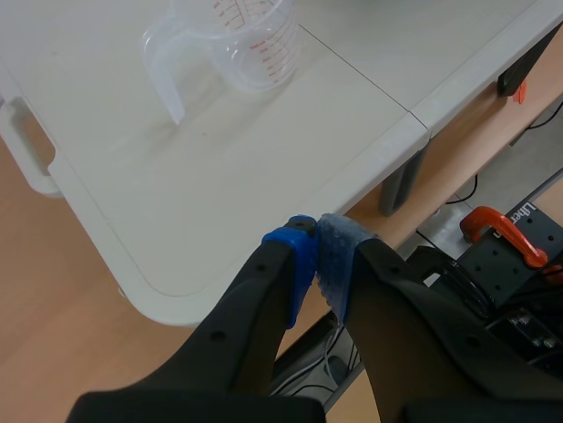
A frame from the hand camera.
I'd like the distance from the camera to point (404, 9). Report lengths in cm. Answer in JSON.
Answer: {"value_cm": 32.8}
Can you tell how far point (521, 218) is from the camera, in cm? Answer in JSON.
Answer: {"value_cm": 43.8}
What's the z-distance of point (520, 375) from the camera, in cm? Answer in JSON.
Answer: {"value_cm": 5.8}
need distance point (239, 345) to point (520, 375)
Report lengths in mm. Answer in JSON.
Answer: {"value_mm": 49}
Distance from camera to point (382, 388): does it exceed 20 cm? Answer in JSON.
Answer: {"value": false}
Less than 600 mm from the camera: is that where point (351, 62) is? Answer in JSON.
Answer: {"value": true}
